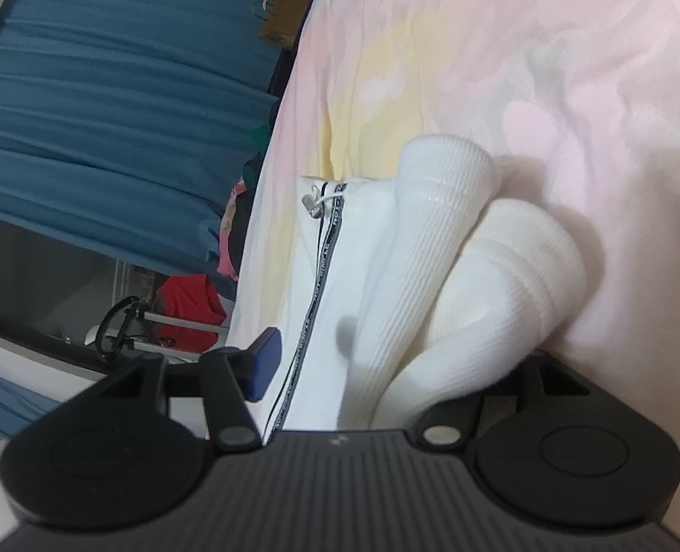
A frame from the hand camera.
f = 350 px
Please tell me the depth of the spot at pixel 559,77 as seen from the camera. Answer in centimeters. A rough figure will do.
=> 9 centimeters
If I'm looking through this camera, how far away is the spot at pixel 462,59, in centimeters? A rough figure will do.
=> 15 centimeters
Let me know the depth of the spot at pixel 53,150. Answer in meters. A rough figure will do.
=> 1.30 meters
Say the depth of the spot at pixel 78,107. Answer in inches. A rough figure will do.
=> 51 inches
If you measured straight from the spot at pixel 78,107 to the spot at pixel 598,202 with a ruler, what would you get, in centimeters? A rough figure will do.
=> 207 centimeters
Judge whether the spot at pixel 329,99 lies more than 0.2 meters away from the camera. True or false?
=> true
